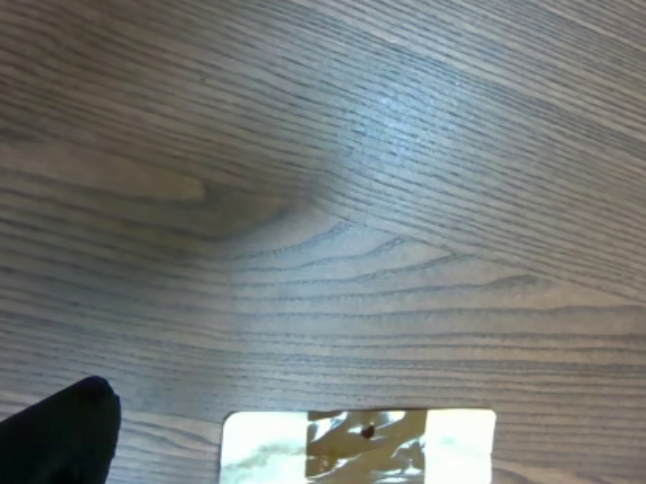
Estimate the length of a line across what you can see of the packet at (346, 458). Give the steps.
True span ≈ 16.0 cm
Opposite edges: (220, 458), (489, 458)
Apparent span = 489 - 220 = 269 px
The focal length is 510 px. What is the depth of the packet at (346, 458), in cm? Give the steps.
Distance = focal length · true span / apparent span = 510 · 16.0 / 269 = 30.3 cm
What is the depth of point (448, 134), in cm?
26.3
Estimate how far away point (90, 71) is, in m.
0.218
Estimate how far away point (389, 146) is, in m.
0.257
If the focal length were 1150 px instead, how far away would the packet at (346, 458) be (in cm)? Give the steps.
Distance = focal length · true span / apparent span = 1150 · 16.0 / 269 = 68.4 cm
